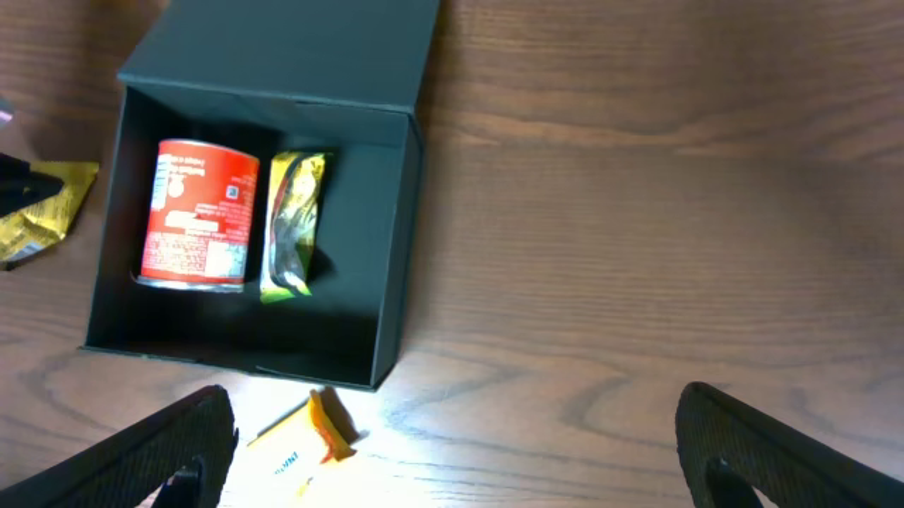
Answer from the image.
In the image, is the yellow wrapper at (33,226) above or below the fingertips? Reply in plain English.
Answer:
In the image, the yellow wrapper at (33,226) is above the fingertips.
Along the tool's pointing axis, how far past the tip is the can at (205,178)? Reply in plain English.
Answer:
The can at (205,178): 230 mm.
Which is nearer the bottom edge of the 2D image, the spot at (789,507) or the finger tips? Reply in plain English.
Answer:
The spot at (789,507) is nearer the bottom of the 2D image than the finger tips.
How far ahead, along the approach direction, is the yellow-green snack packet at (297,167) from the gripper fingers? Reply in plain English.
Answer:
About 260 mm.
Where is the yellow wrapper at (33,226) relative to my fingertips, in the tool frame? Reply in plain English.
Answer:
You'd move 324 mm to the left, 57 mm down and 255 mm forward.
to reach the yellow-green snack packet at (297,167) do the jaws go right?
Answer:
no
